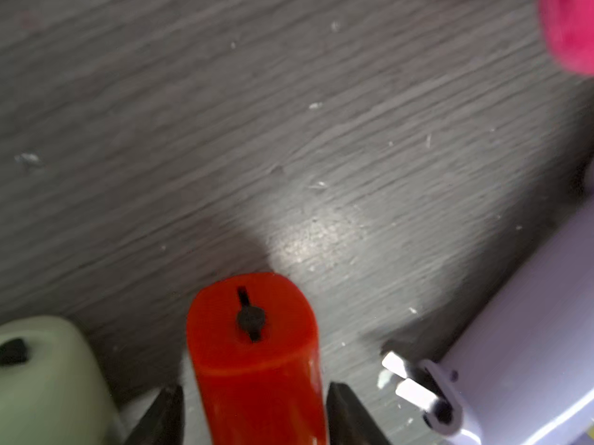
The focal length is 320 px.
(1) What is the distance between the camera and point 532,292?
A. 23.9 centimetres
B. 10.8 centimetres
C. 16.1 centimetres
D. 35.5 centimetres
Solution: B
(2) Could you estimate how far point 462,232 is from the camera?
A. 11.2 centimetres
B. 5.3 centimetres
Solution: A
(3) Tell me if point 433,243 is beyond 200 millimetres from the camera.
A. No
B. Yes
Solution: A
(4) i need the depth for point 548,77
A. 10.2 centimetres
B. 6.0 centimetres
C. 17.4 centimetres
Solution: A
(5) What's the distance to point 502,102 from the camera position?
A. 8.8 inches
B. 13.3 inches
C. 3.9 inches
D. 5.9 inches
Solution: C
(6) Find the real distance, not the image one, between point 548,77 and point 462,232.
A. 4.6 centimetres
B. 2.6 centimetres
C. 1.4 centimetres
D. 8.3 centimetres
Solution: A
